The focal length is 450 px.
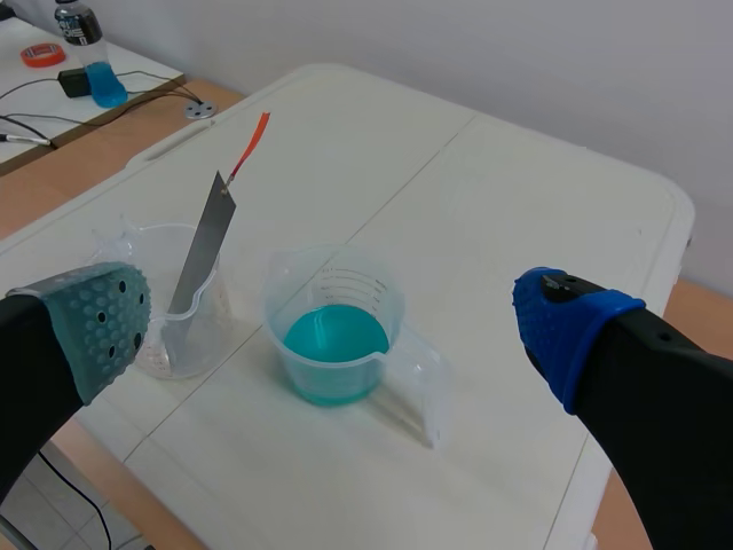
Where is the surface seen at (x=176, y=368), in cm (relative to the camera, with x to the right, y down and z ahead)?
(-14.7, 7.2, 33.4)

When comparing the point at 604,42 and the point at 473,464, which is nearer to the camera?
the point at 473,464

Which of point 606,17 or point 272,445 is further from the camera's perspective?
point 606,17

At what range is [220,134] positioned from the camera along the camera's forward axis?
545mm

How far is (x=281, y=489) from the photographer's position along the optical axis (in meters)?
0.29

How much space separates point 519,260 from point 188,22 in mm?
926

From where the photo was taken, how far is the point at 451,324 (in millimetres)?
384

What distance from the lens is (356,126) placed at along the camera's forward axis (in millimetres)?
570

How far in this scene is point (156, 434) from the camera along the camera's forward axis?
316 millimetres

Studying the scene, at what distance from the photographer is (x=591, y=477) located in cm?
30.6

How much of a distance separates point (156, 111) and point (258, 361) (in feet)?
2.73

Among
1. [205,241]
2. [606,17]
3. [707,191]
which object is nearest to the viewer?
[205,241]

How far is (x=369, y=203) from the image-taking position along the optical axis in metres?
0.48

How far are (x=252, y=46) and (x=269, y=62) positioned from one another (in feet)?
0.15

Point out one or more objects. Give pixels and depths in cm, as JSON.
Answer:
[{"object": "plate", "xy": [201, 246], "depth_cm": 30.7}, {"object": "side desk", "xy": [37, 103], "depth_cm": 95.2}]

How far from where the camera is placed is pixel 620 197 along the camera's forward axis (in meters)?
0.49

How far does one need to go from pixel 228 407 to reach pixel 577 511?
0.25 metres

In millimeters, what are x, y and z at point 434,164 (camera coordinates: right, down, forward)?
(72, -126, 525)
